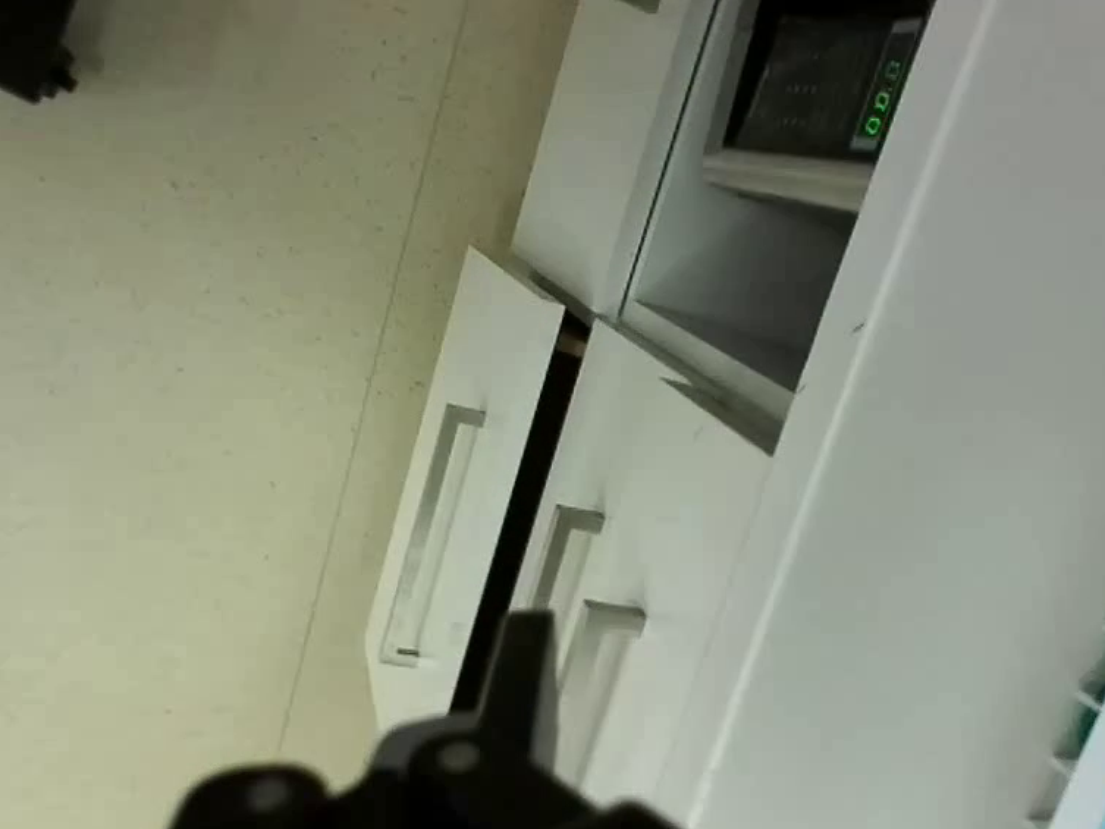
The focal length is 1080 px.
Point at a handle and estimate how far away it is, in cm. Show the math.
Location: (401, 650)
Edges: (397, 664), (465, 407)
Size in the image = sqrt((465 - 397)**2 + (664 - 407)**2) = 266 px
Physical size ~ 24.1 cm
Distance = focal length * physical size / size in the image = 1080 * 24.1 / 266 = 97.8 cm
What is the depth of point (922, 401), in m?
0.447
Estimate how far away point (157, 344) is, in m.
1.217
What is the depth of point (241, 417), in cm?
127.7
